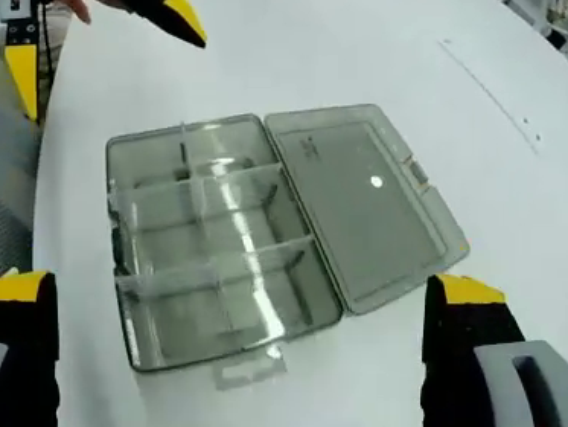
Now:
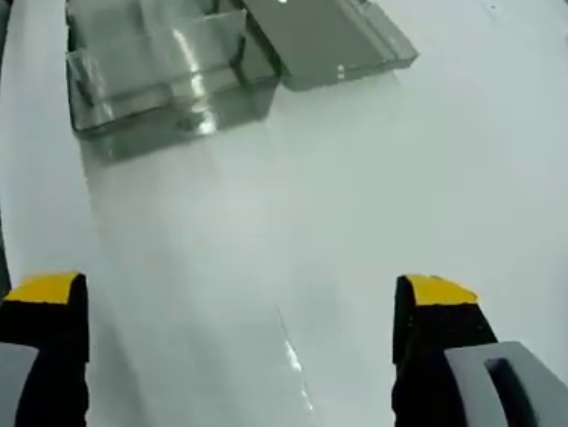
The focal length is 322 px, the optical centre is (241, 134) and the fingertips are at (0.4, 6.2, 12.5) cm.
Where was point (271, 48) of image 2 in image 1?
[334, 278]
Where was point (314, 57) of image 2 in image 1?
[375, 262]
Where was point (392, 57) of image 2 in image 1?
[446, 251]
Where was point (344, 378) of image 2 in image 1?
out of view
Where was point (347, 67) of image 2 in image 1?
[406, 285]
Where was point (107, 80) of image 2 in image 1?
[158, 289]
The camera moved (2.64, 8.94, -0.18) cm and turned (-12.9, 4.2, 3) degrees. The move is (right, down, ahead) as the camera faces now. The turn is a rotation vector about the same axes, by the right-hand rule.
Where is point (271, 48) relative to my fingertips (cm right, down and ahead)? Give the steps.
Same point in image 1: (334, 278)
Lens distortion: too large to triangulate
Estimated depth ≈ 17.9 cm
Right of the camera ≈ 1.7 cm
Down from the camera ≈ -5.0 cm
Offset = (right, down, depth) - fingertips = (1.7, -5.0, 17.9) - (0.4, 6.2, 12.5) = (1.3, -11.2, 5.4) cm
Between the fingers? no
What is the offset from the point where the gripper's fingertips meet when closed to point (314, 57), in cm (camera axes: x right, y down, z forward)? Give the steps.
Same point in image 1: (375, 262)
Lens distortion: too large to triangulate
Estimated depth ≈ 20.7 cm
Right of the camera ≈ 4.8 cm
Down from the camera ≈ -5.2 cm
Offset = (right, down, depth) - fingertips = (4.8, -5.2, 20.7) - (0.4, 6.2, 12.5) = (4.4, -11.4, 8.2) cm
Between the fingers? no
